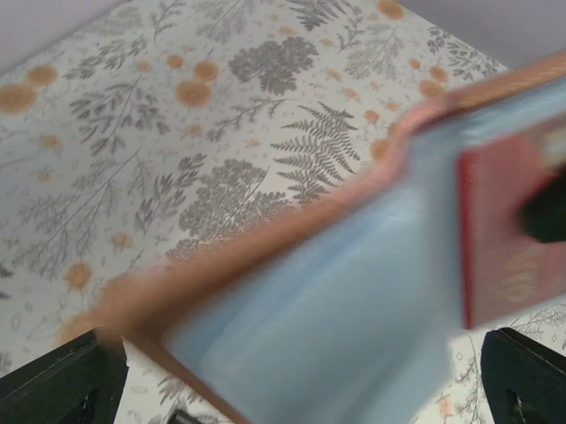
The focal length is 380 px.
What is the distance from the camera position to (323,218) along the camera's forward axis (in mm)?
80

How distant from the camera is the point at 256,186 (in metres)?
0.406

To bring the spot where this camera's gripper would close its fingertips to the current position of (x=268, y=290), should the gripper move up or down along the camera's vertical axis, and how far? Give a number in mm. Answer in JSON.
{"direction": "up", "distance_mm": 19}

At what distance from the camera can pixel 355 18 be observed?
0.571 meters

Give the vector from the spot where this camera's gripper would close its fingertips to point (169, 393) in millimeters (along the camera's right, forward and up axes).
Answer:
(-95, 210, -110)

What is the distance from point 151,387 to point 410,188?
29.5cm

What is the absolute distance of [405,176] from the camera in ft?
0.279

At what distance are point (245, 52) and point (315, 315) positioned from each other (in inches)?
18.82

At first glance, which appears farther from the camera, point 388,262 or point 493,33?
point 493,33

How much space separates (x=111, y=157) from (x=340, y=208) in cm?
36.5

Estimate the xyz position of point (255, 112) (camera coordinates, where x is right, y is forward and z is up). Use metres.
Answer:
(-0.032, 0.452, 0.117)

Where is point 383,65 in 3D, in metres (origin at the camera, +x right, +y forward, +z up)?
(0.142, 0.534, 0.207)

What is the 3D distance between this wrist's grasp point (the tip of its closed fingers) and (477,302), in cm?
6.8

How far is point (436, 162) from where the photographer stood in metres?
0.088

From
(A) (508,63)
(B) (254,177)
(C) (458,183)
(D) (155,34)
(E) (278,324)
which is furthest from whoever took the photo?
(A) (508,63)

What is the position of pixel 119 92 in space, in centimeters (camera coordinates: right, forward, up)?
(-18.1, 43.0, 13.3)

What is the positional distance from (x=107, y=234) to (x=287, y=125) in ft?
0.748

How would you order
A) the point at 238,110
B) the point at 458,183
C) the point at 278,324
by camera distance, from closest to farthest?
the point at 278,324 < the point at 458,183 < the point at 238,110

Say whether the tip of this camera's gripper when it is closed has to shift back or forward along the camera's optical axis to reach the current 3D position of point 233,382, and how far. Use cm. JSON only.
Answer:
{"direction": "back", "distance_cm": 2.3}

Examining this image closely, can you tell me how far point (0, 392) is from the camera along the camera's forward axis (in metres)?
0.064

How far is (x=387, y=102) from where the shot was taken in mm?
502

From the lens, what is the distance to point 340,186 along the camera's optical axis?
42.5 centimetres

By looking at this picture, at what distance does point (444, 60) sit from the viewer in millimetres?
566

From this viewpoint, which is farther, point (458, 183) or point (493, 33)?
point (493, 33)

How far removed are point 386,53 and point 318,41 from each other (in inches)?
4.03

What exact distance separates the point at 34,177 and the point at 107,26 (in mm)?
220

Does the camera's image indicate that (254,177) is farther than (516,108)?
Yes
